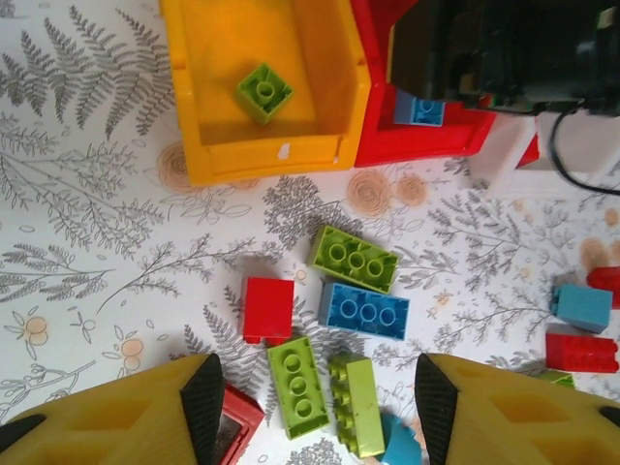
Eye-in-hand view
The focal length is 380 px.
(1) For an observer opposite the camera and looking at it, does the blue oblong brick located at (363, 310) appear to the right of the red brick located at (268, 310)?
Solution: no
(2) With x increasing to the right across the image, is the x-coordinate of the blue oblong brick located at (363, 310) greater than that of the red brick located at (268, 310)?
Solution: yes
